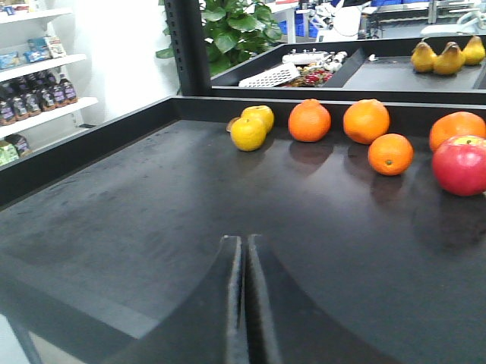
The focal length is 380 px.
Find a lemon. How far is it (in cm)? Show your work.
Position in the image: (248, 132)
Edges: (230, 134), (266, 134)
Size in pixels = 266 - 230 = 36 px
Real size ≈ 8.4 cm
Depth = focal length * real size / size in pixels = 380 * 8.4 / 36 = 88.7 cm
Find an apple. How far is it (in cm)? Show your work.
Position in the image: (459, 158)
Edges: (459, 136), (459, 195)
Size in pixels = 195 - 136 = 59 px
Real size ≈ 9.5 cm
Depth = focal length * real size / size in pixels = 380 * 9.5 / 59 = 61.2 cm
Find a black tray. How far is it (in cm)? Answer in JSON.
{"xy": [389, 79], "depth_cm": 128.5}
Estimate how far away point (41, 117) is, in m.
2.508
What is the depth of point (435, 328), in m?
0.396
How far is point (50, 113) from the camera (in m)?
2.575
